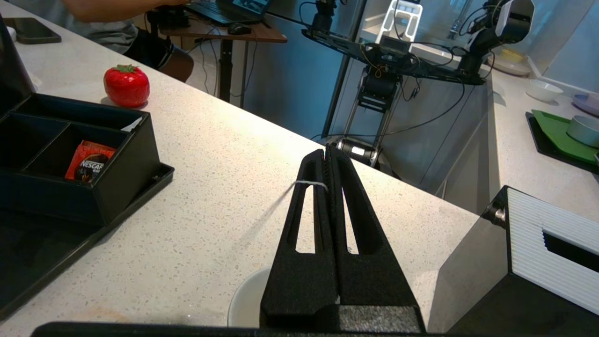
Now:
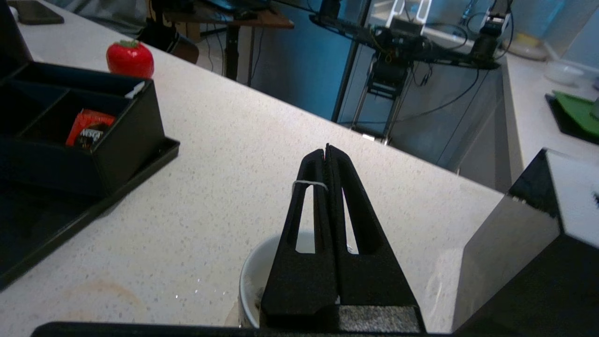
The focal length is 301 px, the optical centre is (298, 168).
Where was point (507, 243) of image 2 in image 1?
[471, 273]
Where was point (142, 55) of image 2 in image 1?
[139, 80]
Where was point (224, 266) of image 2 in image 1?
[216, 291]
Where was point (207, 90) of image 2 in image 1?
[201, 112]
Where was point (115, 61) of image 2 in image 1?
[113, 85]
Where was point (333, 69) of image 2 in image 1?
[325, 81]
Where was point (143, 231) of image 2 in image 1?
[139, 257]
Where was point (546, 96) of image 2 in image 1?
[527, 114]
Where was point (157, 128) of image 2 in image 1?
[153, 155]
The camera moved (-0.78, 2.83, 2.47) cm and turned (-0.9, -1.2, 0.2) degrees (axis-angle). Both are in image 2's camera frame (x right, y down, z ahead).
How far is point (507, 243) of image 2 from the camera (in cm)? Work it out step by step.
In image 1: (471, 273)
Lens distortion: small
With the camera's turn undone = (471, 273) rotated by (0.9, 1.2, -0.2) degrees = (479, 268)
Parallax in x = 479 - 507 = -28 px
Pixels from centre = 479 - 298 = 181 px
Depth = (focal length * move right - pixels from centre * move ahead) / parallax = (301 * (-0.78) - 181 * 2.47) / (-28) = (-234.78 - 447.07) / (-28) = -681.85 / (-28) = 24.4 cm
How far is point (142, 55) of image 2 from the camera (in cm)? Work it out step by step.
In image 1: (139, 80)
Lens distortion: small
With the camera's turn undone = (139, 80) rotated by (0.9, 1.2, -0.2) degrees = (146, 76)
Parallax in y = 76 - 55 = 21 px
Pixels from centre = 76 - 168 = -92 px
Depth = (focal length * move down - pixels from centre * move ahead) / parallax = (301 * 2.83 - (-92) * 2.47) / 21 = (851.83 - (-227.24)) / 21 = 1079.07 / 21 = 51.4 cm
